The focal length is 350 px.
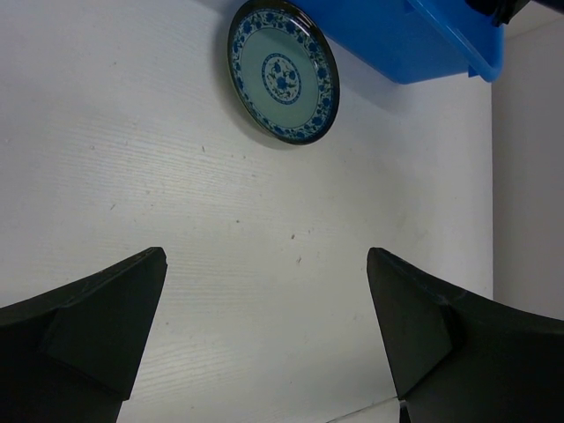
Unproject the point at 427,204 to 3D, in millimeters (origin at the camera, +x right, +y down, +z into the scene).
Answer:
(232, -19, 554)

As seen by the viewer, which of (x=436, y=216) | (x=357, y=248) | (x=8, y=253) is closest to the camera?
(x=8, y=253)

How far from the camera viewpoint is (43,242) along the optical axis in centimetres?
22.7

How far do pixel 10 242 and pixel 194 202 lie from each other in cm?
12.9

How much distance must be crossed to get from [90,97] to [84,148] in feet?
0.126

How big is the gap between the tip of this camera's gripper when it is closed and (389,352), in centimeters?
6.1

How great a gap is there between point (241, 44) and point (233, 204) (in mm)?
155

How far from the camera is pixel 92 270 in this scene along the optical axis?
244 millimetres

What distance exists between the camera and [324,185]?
0.402m

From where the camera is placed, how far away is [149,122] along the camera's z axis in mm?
275

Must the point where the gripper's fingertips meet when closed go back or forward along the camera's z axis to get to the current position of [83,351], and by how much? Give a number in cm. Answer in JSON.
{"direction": "back", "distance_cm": 6.4}

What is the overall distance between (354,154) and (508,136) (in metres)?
0.539

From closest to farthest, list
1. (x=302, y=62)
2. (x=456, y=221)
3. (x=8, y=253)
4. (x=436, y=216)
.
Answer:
(x=8, y=253), (x=302, y=62), (x=436, y=216), (x=456, y=221)

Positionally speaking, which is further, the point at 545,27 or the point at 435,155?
the point at 545,27

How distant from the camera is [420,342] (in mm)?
95

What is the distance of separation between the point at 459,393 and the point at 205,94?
297 millimetres

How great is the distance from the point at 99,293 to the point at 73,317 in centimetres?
1.2

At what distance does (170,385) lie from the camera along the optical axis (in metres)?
0.276

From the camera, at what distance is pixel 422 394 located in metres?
0.094

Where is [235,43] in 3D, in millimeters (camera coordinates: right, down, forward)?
(-45, -162, 320)

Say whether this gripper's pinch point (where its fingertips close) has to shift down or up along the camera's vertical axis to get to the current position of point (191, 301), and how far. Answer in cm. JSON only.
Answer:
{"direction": "down", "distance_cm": 5.6}

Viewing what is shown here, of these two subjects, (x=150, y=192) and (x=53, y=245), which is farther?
(x=150, y=192)

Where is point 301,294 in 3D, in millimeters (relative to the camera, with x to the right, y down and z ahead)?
(19, 84, 371)

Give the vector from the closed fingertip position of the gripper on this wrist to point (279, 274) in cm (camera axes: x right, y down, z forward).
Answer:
(0.1, 4.3, 20.4)

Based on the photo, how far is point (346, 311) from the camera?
0.417m

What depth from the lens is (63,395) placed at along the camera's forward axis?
3.05 inches

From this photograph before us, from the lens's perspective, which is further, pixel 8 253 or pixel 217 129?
pixel 217 129
